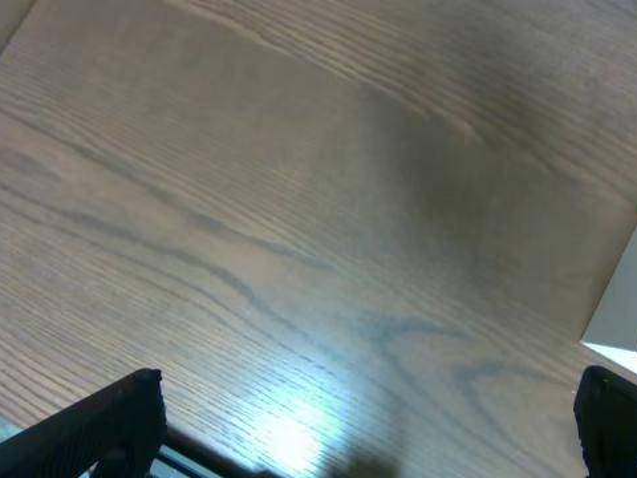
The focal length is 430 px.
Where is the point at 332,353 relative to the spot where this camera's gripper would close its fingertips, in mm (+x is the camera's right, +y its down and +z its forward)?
(5, 75, 313)

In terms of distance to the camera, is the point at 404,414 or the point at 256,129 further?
the point at 256,129

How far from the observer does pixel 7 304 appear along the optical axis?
0.455 metres

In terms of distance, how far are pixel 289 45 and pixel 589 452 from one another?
461 mm

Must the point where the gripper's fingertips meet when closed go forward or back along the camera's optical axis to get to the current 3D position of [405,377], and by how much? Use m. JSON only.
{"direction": "forward", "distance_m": 0.301}

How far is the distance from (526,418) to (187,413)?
0.315m

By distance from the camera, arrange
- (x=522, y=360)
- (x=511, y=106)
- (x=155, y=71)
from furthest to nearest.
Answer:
1. (x=155, y=71)
2. (x=511, y=106)
3. (x=522, y=360)

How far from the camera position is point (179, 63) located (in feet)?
1.551

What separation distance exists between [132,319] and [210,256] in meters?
0.096

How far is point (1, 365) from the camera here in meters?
0.446

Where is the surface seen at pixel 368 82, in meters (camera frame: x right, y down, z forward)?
(0.052, -0.162, 0.443)

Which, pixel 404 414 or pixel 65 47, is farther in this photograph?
pixel 65 47

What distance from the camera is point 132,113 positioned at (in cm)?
47.0

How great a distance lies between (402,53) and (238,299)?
0.990 ft

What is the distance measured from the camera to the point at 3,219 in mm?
470

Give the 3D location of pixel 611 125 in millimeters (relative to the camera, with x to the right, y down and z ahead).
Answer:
(295, -115, 405)

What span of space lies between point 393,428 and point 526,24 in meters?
0.429

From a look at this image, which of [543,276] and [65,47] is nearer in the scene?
[543,276]

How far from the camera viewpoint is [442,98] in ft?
1.413

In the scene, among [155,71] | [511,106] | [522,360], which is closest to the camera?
[522,360]

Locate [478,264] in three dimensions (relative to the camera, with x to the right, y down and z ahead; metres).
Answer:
(0.154, 0.025, 0.402)

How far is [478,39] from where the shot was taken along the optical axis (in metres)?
0.436

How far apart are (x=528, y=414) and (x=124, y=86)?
0.522 meters

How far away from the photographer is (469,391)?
38.7cm

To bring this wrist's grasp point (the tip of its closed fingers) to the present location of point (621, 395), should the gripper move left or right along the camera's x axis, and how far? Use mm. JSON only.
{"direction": "right", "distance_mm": 46}

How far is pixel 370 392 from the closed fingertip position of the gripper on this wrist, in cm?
32.5

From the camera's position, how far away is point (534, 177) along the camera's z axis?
407 mm
